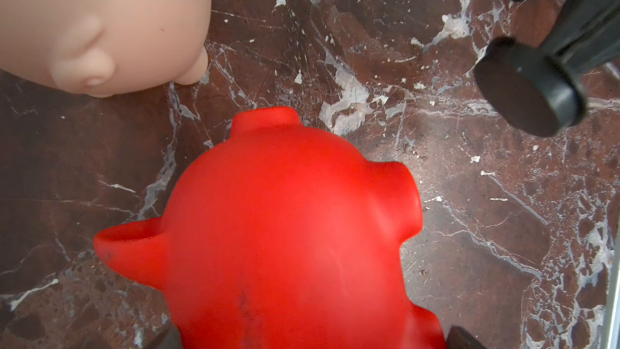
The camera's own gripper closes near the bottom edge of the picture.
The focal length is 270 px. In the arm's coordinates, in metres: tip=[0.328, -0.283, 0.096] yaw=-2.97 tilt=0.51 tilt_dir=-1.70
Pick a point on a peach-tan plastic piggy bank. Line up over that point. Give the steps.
Peach-tan plastic piggy bank: at (89, 22)
Going straight down, the gripper lands at: (312, 341)
Offset right in the image ≈ -0.072 m
Offset up in the image ≈ 0.100 m
Image right, in the arm's axes = (cos(yaw), sin(yaw)) = (cos(-2.97), sin(-2.97)) = (-0.985, -0.171)
Image up, in the arm's axes = (-sin(yaw), cos(yaw)) = (0.171, -0.985)
Move = offset right × image right + offset up × image up = -0.072 × (-0.985, -0.171) + 0.100 × (0.171, -0.985) = (0.088, -0.086) m
Goal = tip + move = (0.328, -0.283) + (0.088, -0.086) = (0.416, -0.369) m
Length of the move = √(0.088² + (-0.086)²) = 0.123 m
Lined up before the move (within 0.02 m)? 0.123 ≥ 0.02, so no
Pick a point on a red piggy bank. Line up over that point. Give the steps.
Red piggy bank: at (267, 255)
Going straight down, the gripper lands at: (312, 341)
Offset right in the image ≈ -0.016 m
Offset up in the image ≈ 0.032 m
Image right, in the arm's axes = (cos(yaw), sin(yaw)) = (cos(-2.97), sin(-2.97)) = (-0.985, -0.171)
Image up, in the arm's axes = (-sin(yaw), cos(yaw)) = (0.171, -0.985)
Move = offset right × image right + offset up × image up = -0.016 × (-0.985, -0.171) + 0.032 × (0.171, -0.985) = (0.021, -0.029) m
Goal = tip + move = (0.328, -0.283) + (0.021, -0.029) = (0.349, -0.312) m
Length of the move = √(0.021² + (-0.029)²) = 0.036 m
Lined up before the move (within 0.02 m)? 0.036 ≥ 0.02, so no
